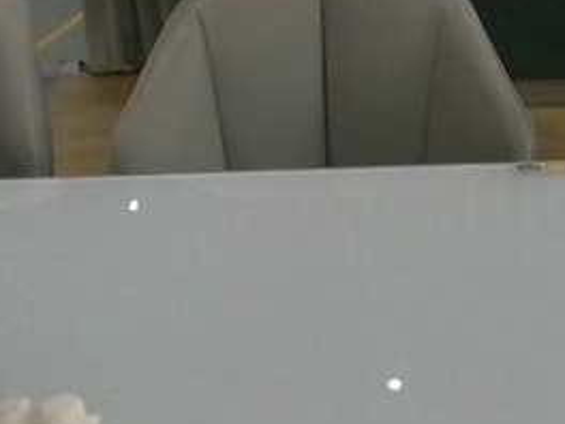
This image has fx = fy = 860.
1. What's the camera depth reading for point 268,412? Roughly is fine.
Approx. 21 inches.
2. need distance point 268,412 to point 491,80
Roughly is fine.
Approx. 22 inches.
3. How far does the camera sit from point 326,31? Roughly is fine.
Approx. 41 inches.
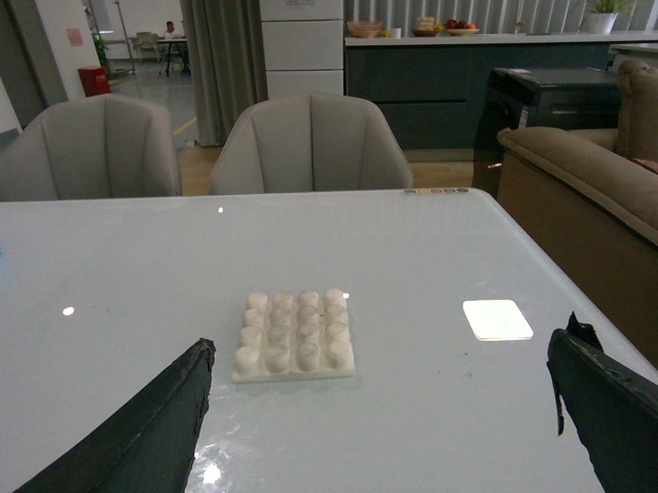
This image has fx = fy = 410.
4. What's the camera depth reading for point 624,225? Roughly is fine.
Approx. 42 inches.
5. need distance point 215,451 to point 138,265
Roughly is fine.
Approx. 15 inches.
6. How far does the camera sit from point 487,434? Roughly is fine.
Approx. 15 inches.
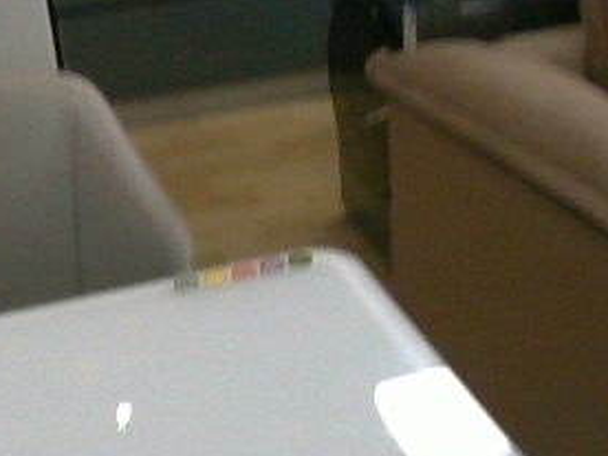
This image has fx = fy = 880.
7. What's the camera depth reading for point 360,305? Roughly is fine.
Approx. 32 inches.
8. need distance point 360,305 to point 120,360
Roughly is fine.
Approx. 9 inches.
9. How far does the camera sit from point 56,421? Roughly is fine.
Approx. 27 inches.
